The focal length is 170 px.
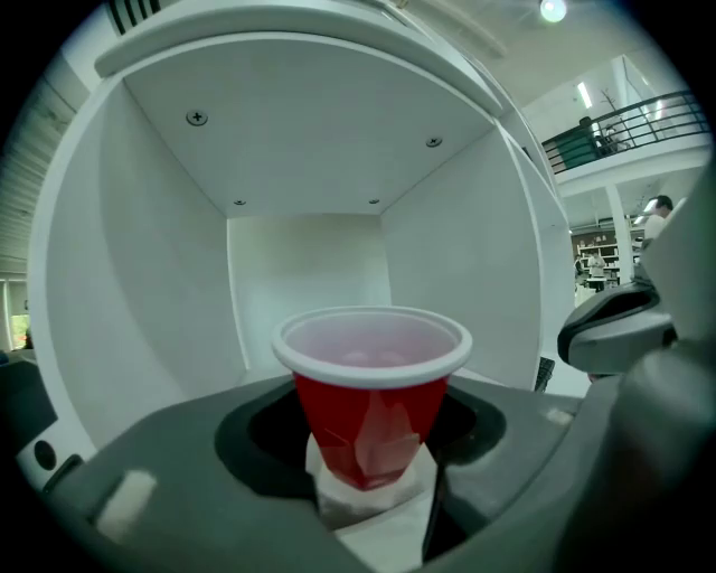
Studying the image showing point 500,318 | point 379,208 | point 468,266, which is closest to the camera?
point 500,318

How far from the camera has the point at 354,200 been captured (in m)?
0.217

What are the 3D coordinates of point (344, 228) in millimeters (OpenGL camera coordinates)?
(-32, 119, -328)

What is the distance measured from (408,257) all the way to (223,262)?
251 millimetres

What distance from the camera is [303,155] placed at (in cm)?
11.8

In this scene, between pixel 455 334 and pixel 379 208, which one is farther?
pixel 379 208

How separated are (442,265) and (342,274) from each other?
0.201 m

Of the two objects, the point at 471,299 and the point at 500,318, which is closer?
the point at 500,318

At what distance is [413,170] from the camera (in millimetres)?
156

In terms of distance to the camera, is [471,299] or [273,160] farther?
[471,299]

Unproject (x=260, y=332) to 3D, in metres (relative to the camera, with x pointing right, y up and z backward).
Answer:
(-0.187, -0.085, -0.285)

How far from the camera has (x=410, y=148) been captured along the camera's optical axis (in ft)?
0.401

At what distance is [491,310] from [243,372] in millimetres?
306

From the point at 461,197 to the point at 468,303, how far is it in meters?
0.104

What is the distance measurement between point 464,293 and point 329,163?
0.181m

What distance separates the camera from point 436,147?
0.390 feet

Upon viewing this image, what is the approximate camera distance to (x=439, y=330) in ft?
0.352

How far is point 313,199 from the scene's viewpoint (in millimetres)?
199

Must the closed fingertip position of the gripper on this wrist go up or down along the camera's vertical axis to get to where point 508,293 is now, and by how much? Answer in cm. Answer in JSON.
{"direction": "up", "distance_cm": 4.9}

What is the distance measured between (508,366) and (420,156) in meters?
0.211

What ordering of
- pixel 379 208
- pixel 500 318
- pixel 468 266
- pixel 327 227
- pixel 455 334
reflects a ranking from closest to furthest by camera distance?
pixel 455 334, pixel 500 318, pixel 468 266, pixel 379 208, pixel 327 227

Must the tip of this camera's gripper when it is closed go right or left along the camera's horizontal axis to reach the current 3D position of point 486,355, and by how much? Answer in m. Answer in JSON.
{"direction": "right", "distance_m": 0.114}

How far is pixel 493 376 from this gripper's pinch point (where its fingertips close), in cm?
12.7

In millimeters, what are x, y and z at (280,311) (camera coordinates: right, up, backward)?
(-149, -44, -297)

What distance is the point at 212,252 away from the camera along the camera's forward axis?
0.505 feet

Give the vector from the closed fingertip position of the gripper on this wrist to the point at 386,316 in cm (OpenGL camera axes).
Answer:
(1.3, 3.1, -1.9)

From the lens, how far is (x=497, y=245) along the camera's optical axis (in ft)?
0.376
